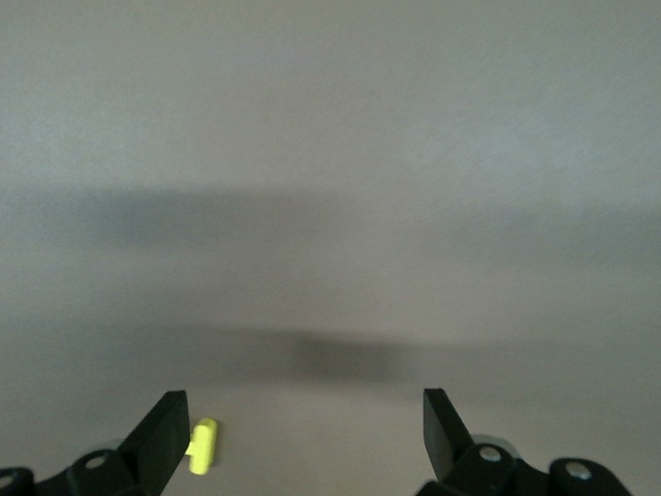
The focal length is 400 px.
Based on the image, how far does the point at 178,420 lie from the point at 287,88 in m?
0.159

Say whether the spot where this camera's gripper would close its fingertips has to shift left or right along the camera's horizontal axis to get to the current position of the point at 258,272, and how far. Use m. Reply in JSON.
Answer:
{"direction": "left", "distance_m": 0.030}

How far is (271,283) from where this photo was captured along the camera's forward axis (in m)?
0.219

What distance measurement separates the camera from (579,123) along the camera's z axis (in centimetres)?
20.2

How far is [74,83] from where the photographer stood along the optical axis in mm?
206

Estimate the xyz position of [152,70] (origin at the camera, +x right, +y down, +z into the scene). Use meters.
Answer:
(-0.093, -0.092, 0.204)

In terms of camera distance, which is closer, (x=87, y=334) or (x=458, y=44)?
(x=458, y=44)

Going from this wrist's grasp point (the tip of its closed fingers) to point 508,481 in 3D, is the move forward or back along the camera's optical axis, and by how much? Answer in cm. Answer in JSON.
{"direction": "back", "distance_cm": 6.9}

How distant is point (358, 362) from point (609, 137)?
176 mm

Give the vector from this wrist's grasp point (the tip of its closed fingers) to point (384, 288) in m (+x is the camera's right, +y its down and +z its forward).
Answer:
(0.039, -0.039, 0.053)

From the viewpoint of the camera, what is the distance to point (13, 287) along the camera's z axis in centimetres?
22.3

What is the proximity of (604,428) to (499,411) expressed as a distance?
6.1 centimetres

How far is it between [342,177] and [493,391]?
0.146 m

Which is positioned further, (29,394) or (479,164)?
(29,394)

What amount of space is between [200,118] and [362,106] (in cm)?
8.4

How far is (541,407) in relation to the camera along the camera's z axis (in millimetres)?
225

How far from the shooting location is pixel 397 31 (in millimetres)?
198

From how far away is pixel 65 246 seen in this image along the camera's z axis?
21.9cm

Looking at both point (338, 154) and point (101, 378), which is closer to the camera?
point (338, 154)

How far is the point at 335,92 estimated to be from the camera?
203 mm

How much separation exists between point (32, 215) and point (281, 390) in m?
0.168

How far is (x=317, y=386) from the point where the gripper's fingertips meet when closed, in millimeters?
66

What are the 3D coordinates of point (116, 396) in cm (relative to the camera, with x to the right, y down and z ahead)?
(-12.7, 8.6, 23.1)

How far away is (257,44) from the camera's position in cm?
20.1

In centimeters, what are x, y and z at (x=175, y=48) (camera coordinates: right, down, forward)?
(-8.0, -10.3, 20.2)
